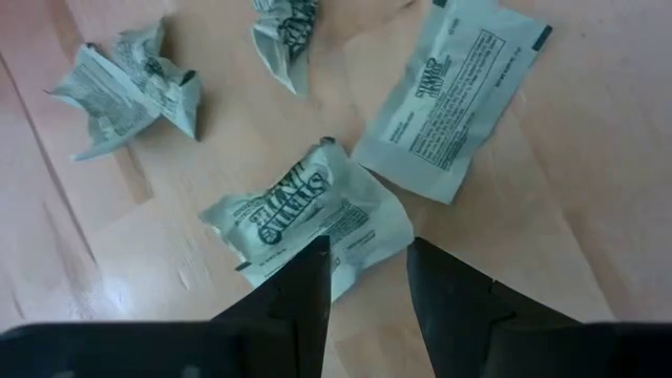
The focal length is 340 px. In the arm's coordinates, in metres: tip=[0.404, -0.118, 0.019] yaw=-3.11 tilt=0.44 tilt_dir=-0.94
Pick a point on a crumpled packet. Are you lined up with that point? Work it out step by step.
Crumpled packet: at (305, 210)
Where the gripper would land: (371, 250)
Error right in the image ≈ -0.022 m
Error up in the image ≈ 0.014 m
Image right, in the arm's axes = (cos(yaw), sin(yaw)) = (cos(-3.11), sin(-3.11)) = (-1.000, -0.032)
Image up, in the arm's axes = (-sin(yaw), cos(yaw)) = (0.032, -1.000)
Move = error right * image right + error up * image up = -0.022 * (-1.000, -0.032) + 0.014 * (0.032, -1.000) = (0.022, -0.013) m
Goal = tip + move = (0.404, -0.118) + (0.022, -0.013) = (0.426, -0.131) m
Distance to move = sqrt(0.022^2 + (-0.013)^2) = 0.026 m
Lined up (within 0.02 m)? 0.026 >= 0.02, so no
